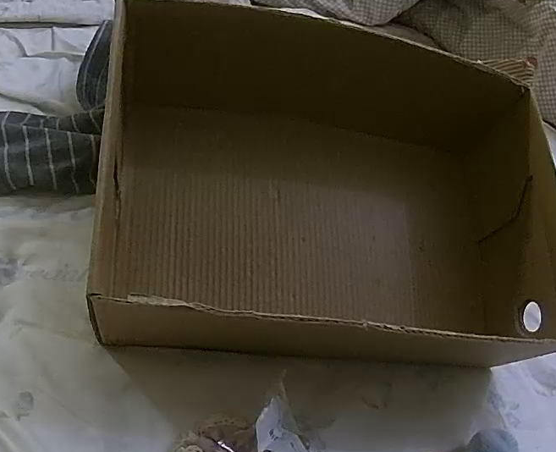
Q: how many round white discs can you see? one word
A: One
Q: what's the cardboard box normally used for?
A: packing, storing or shipping things
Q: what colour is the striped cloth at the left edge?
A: dark grey with pale stripes
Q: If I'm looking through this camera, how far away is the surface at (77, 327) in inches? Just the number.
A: 11.0
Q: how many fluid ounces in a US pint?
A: 16 fluid ounces
